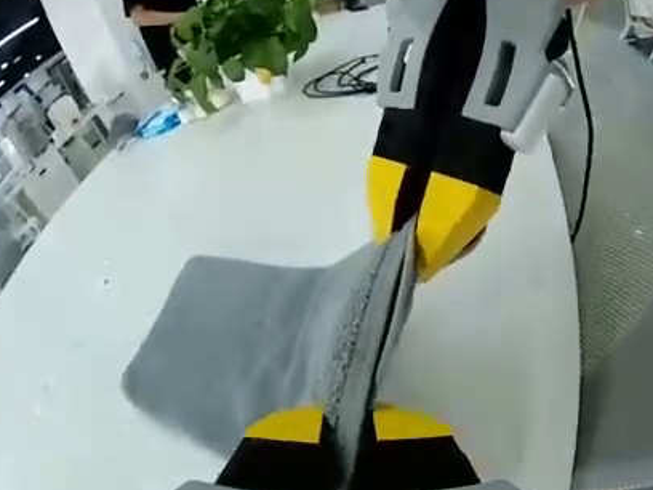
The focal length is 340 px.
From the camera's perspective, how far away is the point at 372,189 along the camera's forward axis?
0.479 ft

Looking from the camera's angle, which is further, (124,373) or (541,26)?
(124,373)

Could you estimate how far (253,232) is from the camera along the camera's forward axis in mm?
406

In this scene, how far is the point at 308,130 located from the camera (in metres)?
0.550

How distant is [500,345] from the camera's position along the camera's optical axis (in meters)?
0.230

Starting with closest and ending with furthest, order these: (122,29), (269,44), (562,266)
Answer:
(562,266) < (269,44) < (122,29)

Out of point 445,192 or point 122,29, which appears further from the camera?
point 122,29

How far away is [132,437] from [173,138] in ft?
2.299

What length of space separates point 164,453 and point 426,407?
0.782 ft

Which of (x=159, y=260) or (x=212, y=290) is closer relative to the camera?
(x=212, y=290)

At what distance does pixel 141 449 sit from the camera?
0.251 m

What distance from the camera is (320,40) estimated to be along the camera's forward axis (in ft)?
3.386

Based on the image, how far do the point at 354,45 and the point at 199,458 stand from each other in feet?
3.335

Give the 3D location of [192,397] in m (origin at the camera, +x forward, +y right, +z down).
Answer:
(0.275, -0.127, 0.140)

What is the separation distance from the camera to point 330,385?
11.3 cm

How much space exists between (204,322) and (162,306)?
80 mm

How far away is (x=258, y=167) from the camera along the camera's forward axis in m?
0.512

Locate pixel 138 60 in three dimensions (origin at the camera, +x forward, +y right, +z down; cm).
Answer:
(243.1, -177.6, -168.0)

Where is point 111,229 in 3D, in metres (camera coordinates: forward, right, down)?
(0.555, -0.414, -0.030)

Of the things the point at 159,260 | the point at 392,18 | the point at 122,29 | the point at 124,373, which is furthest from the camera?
the point at 122,29

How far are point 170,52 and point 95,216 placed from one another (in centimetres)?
114.4

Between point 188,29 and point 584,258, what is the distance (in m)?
0.851

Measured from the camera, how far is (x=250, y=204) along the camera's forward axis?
17.72 inches
